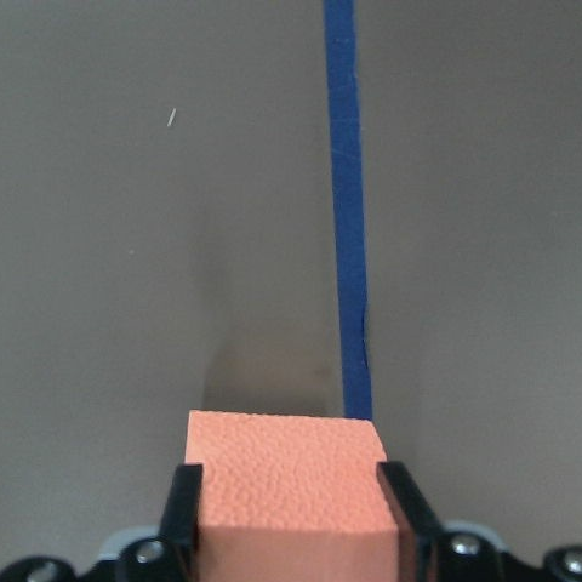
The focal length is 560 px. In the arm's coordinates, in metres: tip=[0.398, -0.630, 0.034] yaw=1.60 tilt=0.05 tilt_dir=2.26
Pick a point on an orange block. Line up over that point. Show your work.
Orange block: pixel (290, 491)
Going straight down, the gripper lands at: (289, 495)
Error right in the picture ≈ -0.002 m
Error up in the picture ≈ 0.010 m
Picture right, in the arm's axes = (cos(yaw), sin(yaw)) = (cos(1.60), sin(1.60)) = (-0.029, 1.000)
Picture up, in the arm's axes = (-sin(yaw), cos(yaw)) = (-1.000, -0.029)
Move = error right × picture right + error up × picture up = -0.002 × (-0.029, 1.000) + 0.010 × (-1.000, -0.029) = (-0.010, -0.002) m
Goal = tip + move = (0.398, -0.630) + (-0.010, -0.002) = (0.388, -0.632) m
Length of the move = √((-0.010)² + (-0.002)²) = 0.010 m
Already lined up (within 0.02 m)? 0.010 < 0.02, so yes
